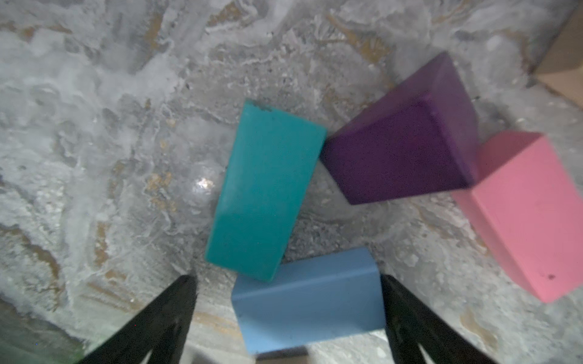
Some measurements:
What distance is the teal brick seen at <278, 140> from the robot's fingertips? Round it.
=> About 7cm from the teal brick seen at <278, 140>.
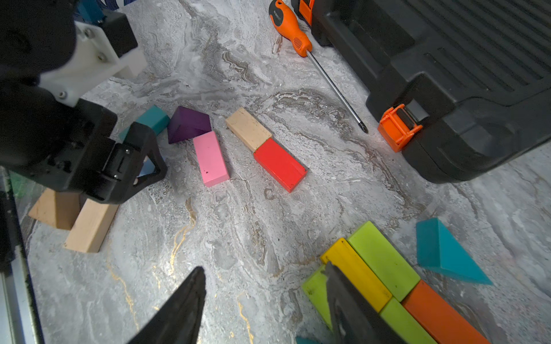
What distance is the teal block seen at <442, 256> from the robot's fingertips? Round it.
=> About 17cm from the teal block seen at <442, 256>.
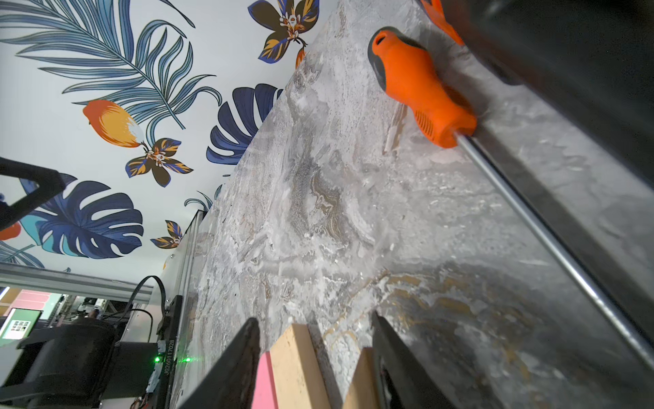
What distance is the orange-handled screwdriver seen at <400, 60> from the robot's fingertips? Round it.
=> About 14cm from the orange-handled screwdriver seen at <400, 60>.
